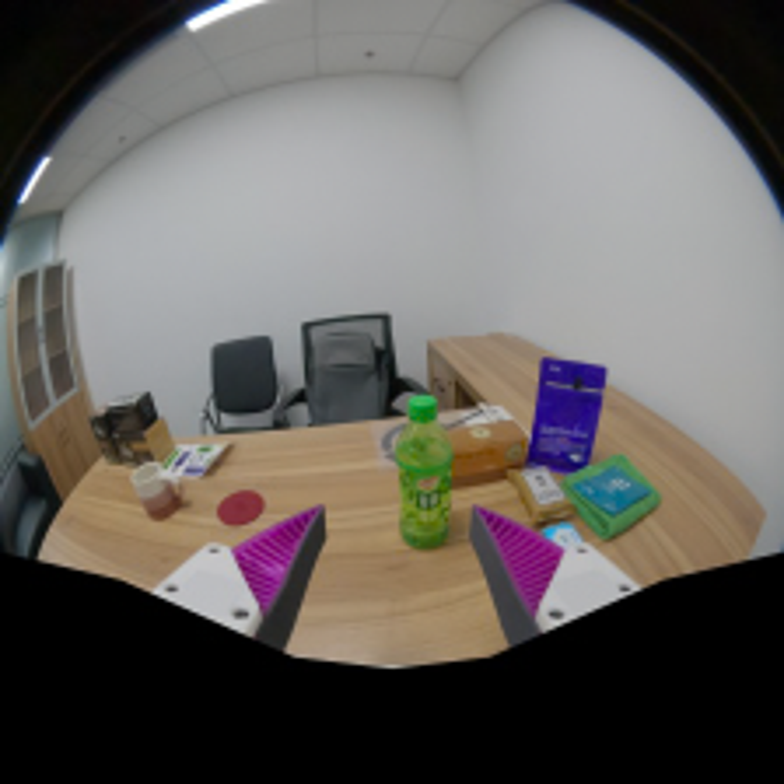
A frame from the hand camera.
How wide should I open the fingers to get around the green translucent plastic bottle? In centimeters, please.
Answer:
5.3 centimeters.
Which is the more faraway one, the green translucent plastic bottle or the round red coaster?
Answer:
The round red coaster.
